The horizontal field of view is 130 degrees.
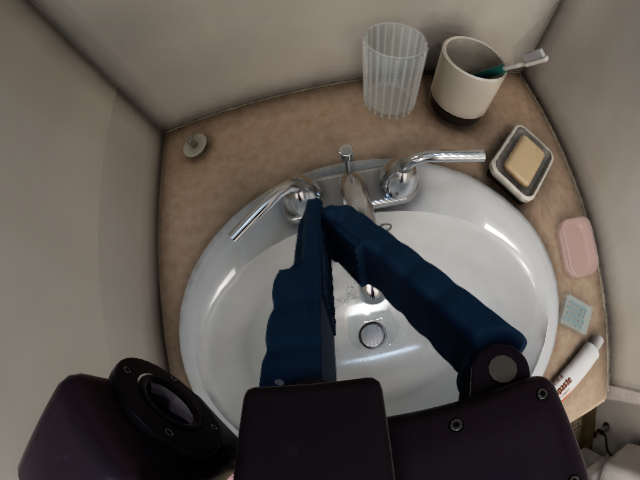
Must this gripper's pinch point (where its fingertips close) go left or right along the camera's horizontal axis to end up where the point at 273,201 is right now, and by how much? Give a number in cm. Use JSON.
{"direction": "left", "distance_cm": 4.8}

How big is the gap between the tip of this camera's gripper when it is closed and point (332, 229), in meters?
0.039

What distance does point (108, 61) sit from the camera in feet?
0.785

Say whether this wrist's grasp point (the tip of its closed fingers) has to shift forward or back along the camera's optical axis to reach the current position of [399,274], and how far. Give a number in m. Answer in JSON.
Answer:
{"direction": "back", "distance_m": 0.079}

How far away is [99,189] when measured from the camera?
0.260 m

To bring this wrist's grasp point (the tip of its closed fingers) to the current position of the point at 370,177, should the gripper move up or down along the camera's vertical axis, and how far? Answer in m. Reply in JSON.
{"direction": "up", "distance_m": 0.055}

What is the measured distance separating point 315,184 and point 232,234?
0.104 m

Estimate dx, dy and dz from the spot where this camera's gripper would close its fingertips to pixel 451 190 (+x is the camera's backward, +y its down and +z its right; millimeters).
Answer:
(-113, -45, 156)

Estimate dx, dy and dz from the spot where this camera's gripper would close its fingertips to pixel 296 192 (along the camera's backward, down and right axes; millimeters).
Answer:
(-77, -32, -28)

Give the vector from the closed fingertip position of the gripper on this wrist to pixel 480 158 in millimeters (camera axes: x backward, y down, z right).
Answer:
(-32, -63, 151)

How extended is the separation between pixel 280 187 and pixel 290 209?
0.150 ft

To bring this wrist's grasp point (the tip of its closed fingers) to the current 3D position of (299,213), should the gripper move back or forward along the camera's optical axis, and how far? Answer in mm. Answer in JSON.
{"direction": "forward", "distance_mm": 101}

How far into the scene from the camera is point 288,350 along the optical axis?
0.317 ft

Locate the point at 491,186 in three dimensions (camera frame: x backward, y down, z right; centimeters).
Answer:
(-32.3, -7.1, 22.8)

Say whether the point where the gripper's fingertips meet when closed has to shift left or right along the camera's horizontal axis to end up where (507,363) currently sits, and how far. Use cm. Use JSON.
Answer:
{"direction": "right", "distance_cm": 6.0}

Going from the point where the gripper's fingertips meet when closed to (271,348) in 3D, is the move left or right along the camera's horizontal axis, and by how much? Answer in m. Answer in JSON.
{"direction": "left", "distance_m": 0.023}

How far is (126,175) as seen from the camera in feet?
1.027

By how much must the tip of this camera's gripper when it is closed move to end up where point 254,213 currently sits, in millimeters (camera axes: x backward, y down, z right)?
(-49, -8, -64)

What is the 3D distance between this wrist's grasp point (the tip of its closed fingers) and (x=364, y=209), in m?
0.050
